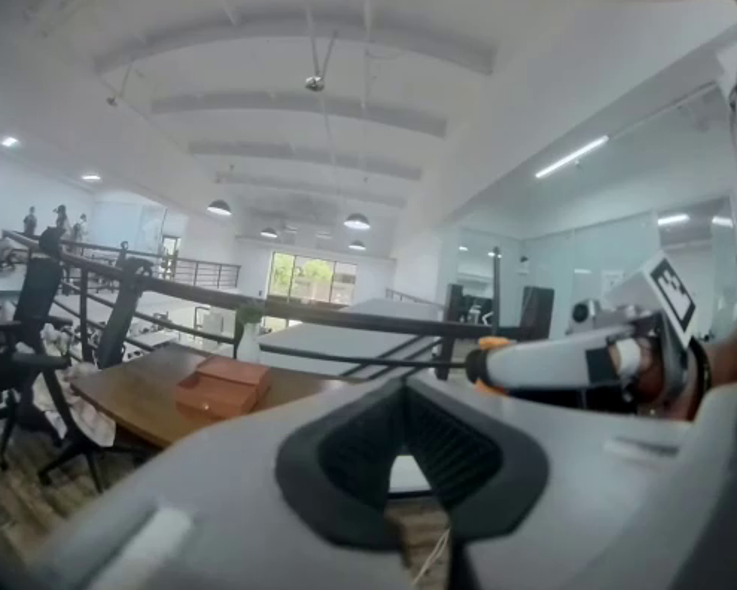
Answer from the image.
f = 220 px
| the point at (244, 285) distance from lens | 697.0 centimeters |
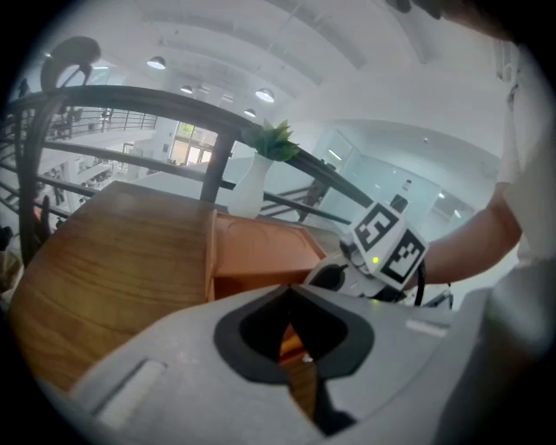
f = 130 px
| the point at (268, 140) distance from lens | 27.8 centimeters |
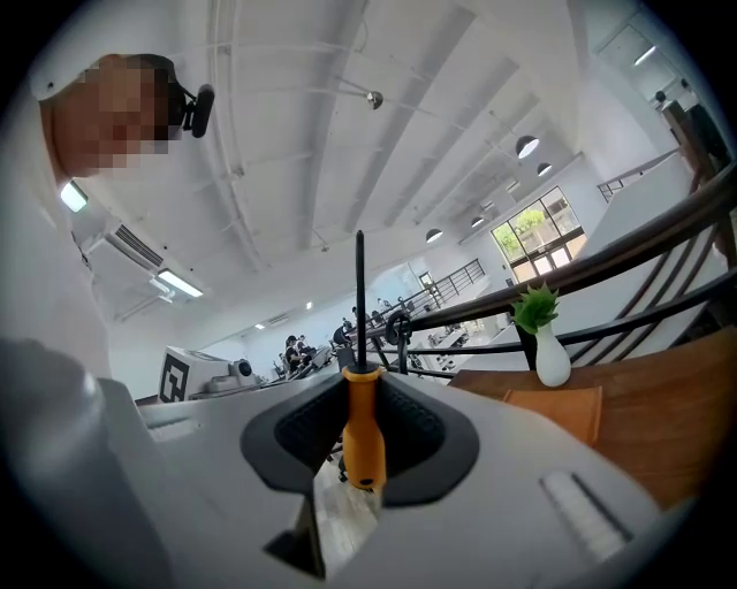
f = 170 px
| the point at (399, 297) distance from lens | 580.0 centimeters |
